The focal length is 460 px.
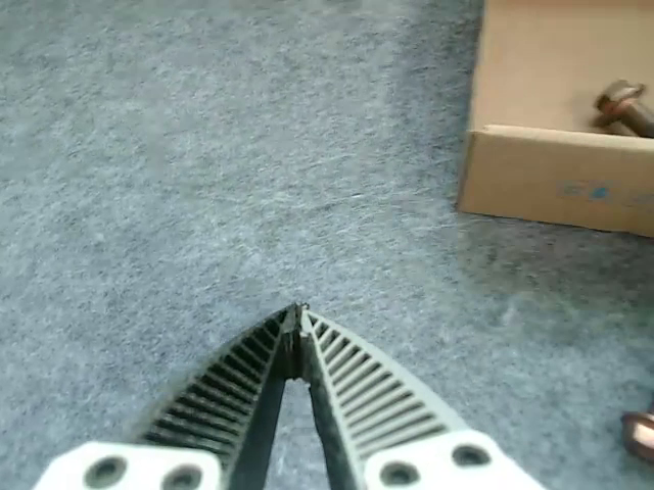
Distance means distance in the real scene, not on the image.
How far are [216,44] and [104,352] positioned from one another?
0.591 feet

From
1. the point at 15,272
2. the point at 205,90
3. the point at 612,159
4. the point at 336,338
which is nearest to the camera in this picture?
the point at 336,338

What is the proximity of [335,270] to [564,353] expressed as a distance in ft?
0.29

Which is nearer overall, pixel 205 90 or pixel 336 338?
pixel 336 338

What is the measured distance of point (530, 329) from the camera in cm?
16.8

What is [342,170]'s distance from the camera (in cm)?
21.3

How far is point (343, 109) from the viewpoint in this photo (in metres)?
0.23

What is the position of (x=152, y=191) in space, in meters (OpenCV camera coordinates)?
(-0.085, -0.027, 0.225)

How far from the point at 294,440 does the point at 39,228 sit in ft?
0.53

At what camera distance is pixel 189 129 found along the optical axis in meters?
0.24

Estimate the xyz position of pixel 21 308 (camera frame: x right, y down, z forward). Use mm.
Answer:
(-136, 28, 206)

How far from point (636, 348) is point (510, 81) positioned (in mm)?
129

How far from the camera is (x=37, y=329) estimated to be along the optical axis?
7.88 inches

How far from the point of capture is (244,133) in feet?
0.76

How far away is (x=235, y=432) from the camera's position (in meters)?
0.09

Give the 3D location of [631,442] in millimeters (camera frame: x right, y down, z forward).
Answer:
(94, 61, 142)

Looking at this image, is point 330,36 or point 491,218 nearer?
point 491,218

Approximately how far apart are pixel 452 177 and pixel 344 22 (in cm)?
11.9

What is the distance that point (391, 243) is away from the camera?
0.631 ft

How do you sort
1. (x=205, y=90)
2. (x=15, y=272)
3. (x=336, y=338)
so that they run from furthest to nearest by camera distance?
(x=205, y=90) → (x=15, y=272) → (x=336, y=338)

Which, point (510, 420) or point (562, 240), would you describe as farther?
point (562, 240)

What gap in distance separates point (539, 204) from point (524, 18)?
118mm

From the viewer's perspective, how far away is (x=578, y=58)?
0.22 meters
